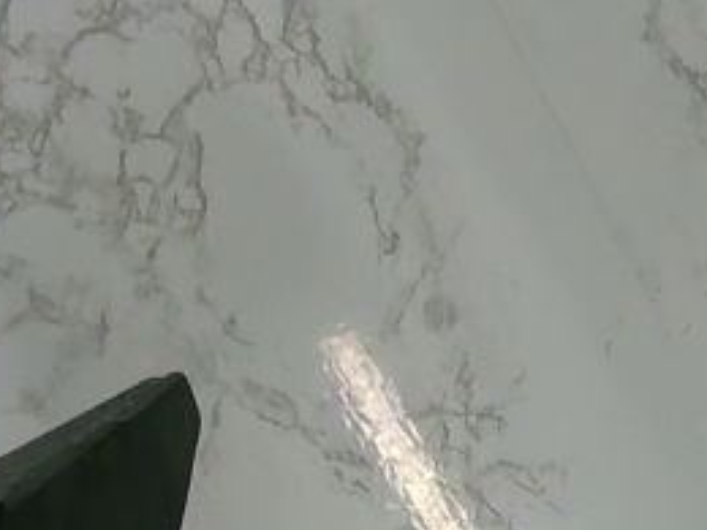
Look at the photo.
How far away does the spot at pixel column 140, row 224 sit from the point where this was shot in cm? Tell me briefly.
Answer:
About 35 centimetres.
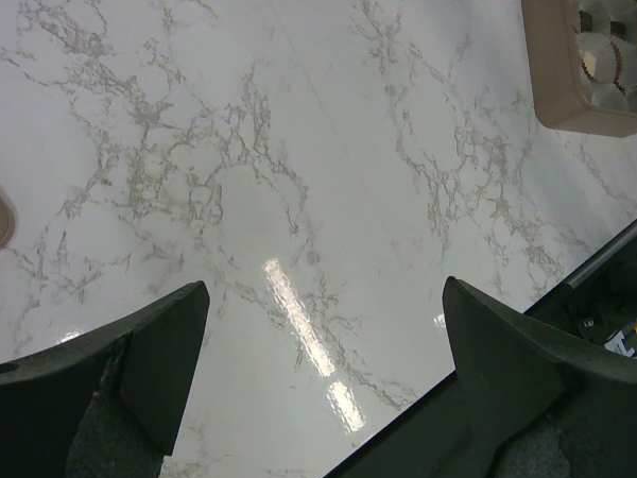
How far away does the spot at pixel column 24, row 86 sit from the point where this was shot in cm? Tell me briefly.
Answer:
About 31 centimetres.
